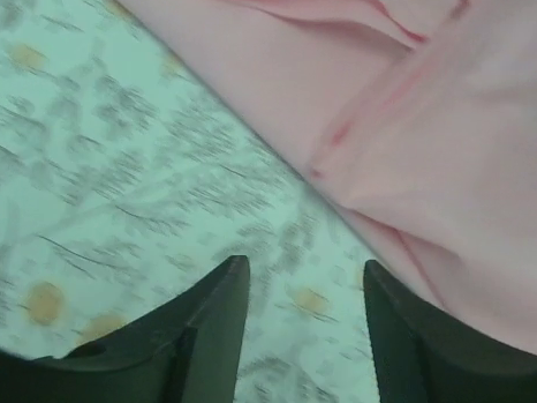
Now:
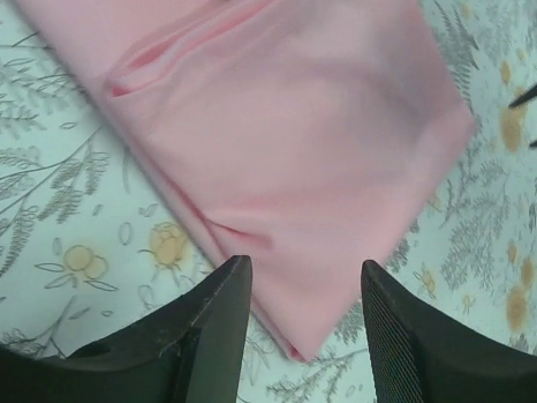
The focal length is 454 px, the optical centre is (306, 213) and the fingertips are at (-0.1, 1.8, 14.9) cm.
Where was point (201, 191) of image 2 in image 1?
[403, 229]
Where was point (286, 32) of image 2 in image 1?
[464, 69]
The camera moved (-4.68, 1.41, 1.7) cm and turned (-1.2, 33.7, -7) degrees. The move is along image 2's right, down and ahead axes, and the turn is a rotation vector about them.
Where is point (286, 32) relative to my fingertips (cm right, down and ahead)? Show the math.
Same point in image 1: (464, 69)
Lens distortion: small
Without the rotation = (464, 69) rotated by (1.2, -33.7, 7) degrees = (206, 67)
Parallax in x = 206 - 286 = -80 px
Pixels from centre = 206 - 306 = -100 px
Depth = (focal length * move right - pixels from centre * move ahead) / parallax = (454 * (-4.68) - (-100) * 1.7) / (-80) = (-2124.72 - (-170)) / (-80) = -1954.72 / (-80) = 24.4 cm
Right of the camera = (x - centre x) * depth / focal length = (286 - 306) * 24.4 / 454 = -1.1 cm
Down from the camera = (y - centre y) * depth / focal length = (32 - 213) * 24.4 / 454 = -9.7 cm
From the fingertips = (right, down, depth) - fingertips = (-1.1, -9.7, 24.4) - (-0.1, 1.8, 14.9) = (-1.0, -11.5, 9.5) cm
If I closed now, would that point be between the fingertips? no
